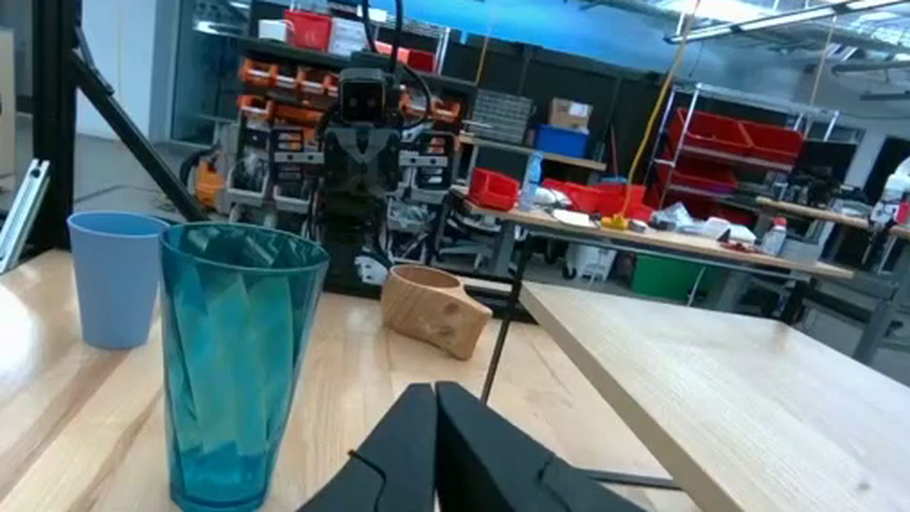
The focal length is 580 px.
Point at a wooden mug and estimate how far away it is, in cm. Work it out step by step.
Pixel: (429, 309)
Opposite edges: (384, 285), (481, 328)
Span in pixels = sqrt((481 - 384)^2 + (328 - 285)^2) = 106 px
Actual span: about 12.0 cm
Depth = focal length * actual span / span in pixels = 580 * 12.0 / 106 = 65.7 cm
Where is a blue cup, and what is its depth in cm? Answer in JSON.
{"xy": [113, 238], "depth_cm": 46.0}
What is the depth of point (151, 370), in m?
0.481
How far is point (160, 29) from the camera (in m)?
4.967
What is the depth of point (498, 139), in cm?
448.2
